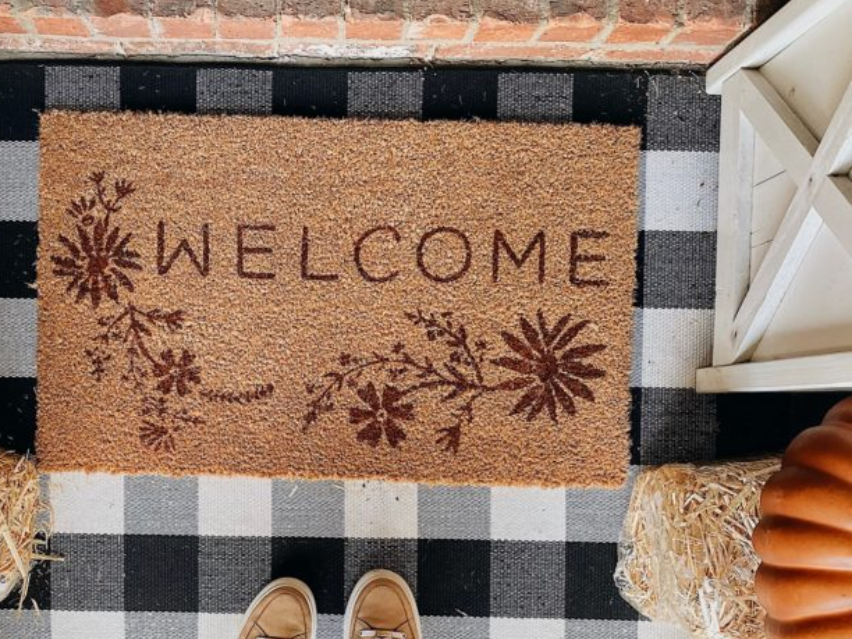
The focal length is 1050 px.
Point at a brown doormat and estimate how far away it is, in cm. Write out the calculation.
Location: (337, 297)
Opposite edges: (42, 287), (628, 309)
Span in the image = √((628 - 42)² + (309 - 287)²) = 586 px
Real span ≈ 71.9 cm
Depth = focal length · real span / span in the image = 1050 · 71.9 / 586 = 128.8 cm
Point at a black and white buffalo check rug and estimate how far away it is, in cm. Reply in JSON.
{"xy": [241, 533], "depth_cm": 131.3}
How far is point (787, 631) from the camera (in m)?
0.98
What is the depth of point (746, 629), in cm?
113.2
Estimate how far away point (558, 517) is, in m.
1.31
